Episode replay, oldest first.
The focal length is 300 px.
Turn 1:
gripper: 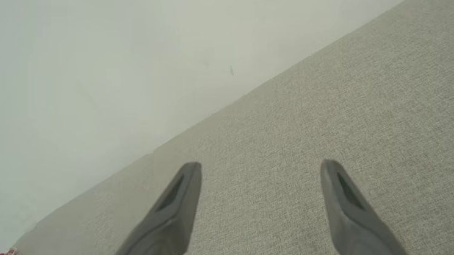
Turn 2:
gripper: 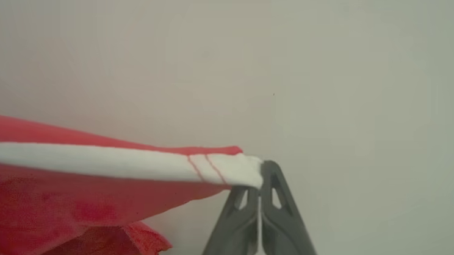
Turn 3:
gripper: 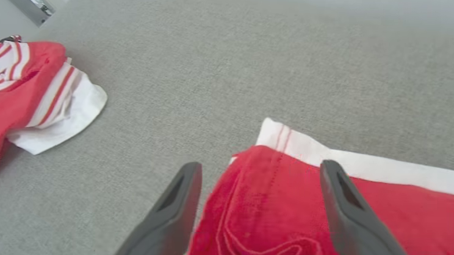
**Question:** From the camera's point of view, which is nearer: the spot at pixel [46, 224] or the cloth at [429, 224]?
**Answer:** the cloth at [429, 224]

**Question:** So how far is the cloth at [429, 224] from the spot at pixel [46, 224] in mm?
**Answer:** 294 millimeters

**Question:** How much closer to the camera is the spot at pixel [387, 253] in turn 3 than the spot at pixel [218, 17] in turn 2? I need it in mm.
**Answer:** 203 millimeters

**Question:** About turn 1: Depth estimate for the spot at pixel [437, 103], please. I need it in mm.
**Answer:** 195 millimeters

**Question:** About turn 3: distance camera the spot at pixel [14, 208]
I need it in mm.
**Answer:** 297 millimeters

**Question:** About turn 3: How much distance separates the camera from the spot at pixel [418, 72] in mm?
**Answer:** 229 millimeters

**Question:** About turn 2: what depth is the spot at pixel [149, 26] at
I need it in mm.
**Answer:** 284 millimeters

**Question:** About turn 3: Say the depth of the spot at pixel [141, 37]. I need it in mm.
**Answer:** 375 millimeters

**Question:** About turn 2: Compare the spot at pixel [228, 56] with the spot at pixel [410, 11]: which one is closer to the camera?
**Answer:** the spot at pixel [410, 11]

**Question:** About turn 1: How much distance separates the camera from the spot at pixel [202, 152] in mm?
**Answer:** 369 millimeters

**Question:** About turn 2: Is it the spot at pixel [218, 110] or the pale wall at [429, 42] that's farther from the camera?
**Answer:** the spot at pixel [218, 110]

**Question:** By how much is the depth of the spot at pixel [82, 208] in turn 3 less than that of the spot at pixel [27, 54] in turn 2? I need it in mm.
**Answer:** 61 millimeters

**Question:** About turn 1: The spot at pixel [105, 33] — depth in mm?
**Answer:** 598 millimeters

